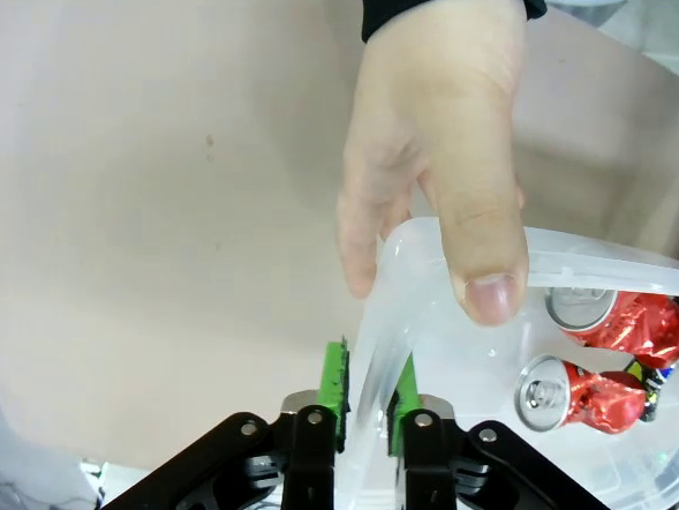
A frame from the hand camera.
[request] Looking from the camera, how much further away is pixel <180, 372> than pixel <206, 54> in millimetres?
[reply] 117 mm
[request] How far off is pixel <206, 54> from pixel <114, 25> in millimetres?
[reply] 87 mm
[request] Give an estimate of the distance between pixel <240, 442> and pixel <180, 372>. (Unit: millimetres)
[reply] 344 mm
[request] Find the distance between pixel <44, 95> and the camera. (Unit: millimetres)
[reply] 281 mm
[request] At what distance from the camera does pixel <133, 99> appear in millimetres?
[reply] 295 mm
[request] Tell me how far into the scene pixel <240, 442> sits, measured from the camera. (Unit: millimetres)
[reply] 100 mm
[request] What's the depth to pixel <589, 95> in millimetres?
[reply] 316 mm
